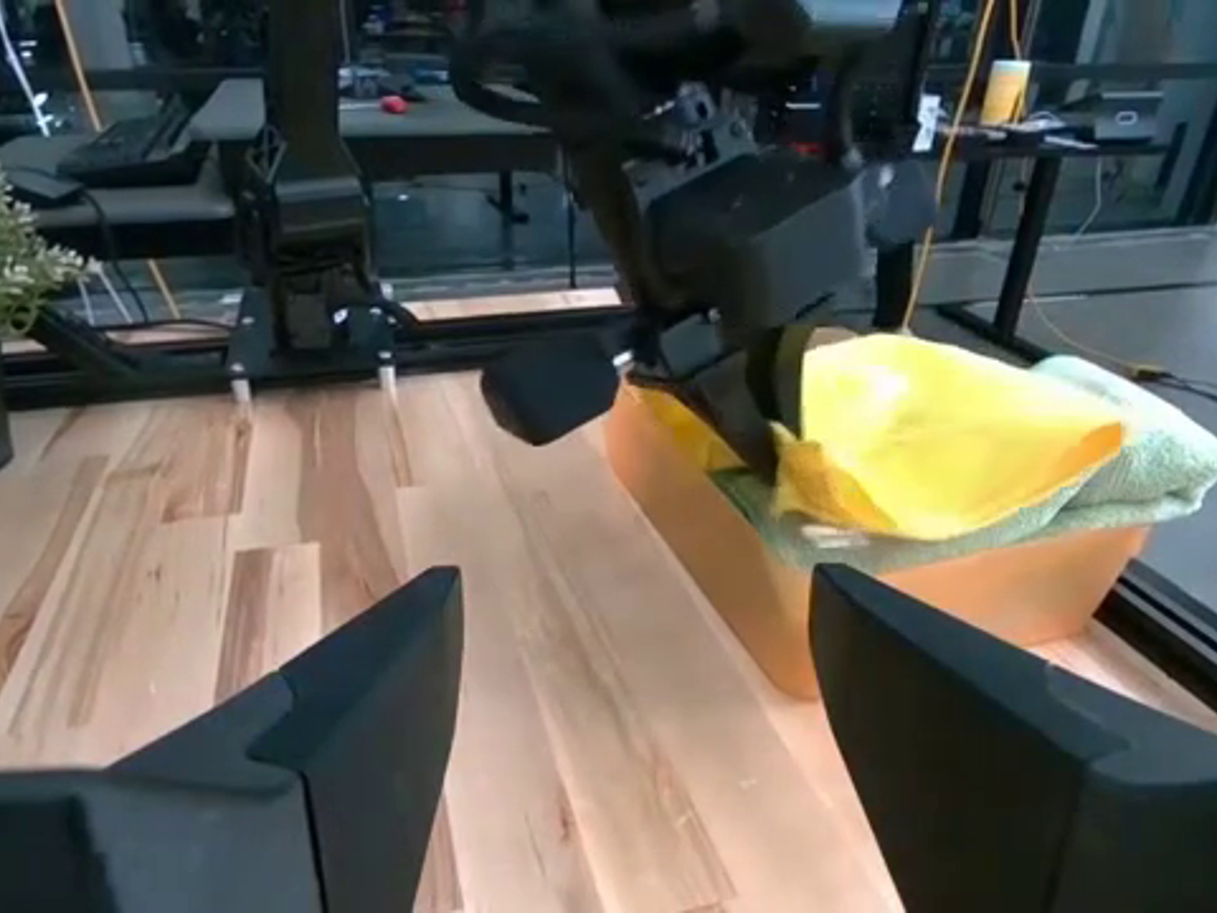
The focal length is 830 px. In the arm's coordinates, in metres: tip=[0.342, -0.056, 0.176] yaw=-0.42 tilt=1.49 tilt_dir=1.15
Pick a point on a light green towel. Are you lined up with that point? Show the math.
Light green towel: at (1149, 457)
Going straight down, the gripper lands: below the image
Gap right in the image: about 0.218 m
Gap up in the image: about 0.200 m
Image right, in the arm's axes = (cos(yaw), sin(yaw)) = (cos(-0.42), sin(-0.42)) = (0.913, -0.408)
Image up, in the arm's axes = (-sin(yaw), cos(yaw)) = (0.408, 0.913)
Move = gap right * image right + gap up * image up = 0.218 * (0.913, -0.408) + 0.200 * (0.408, 0.913) = (0.281, 0.094) m
Goal = tip + move = (0.342, -0.056) + (0.281, 0.094) = (0.623, 0.038) m
Distance to move = sqrt(0.281^2 + 0.094^2) = 0.296 m
Lined up (within 0.02 m)? 0.296 >= 0.02, so no
